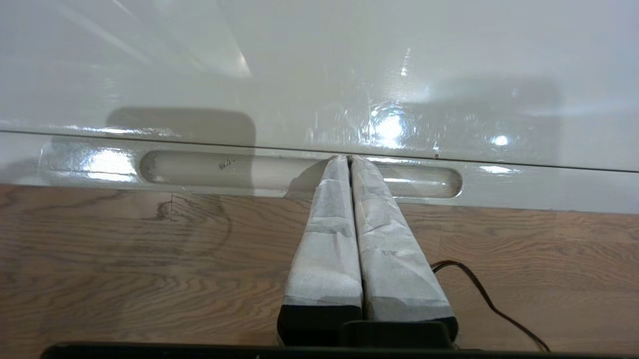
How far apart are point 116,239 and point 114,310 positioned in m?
0.162

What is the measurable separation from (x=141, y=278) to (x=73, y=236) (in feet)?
0.556

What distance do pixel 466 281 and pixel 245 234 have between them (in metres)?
0.550

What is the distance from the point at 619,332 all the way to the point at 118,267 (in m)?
1.270

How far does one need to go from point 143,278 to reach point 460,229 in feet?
2.450

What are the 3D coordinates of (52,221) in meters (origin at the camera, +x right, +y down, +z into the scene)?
(-0.575, 0.077, 0.695)

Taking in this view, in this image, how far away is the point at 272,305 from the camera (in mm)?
759

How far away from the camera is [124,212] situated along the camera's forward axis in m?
0.709

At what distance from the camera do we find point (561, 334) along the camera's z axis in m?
0.846

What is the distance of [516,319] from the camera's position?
0.829 meters

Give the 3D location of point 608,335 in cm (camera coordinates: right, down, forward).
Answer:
(76.7, 40.1, 86.1)

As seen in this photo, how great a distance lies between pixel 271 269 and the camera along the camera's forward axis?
2.469ft

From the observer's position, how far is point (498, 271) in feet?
2.668

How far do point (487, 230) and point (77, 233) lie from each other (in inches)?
37.30

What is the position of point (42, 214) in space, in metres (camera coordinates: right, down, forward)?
(-0.594, 0.062, 0.692)

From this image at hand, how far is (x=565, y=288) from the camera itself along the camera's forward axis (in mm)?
837

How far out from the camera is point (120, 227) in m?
0.710

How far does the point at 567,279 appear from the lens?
2.740 ft
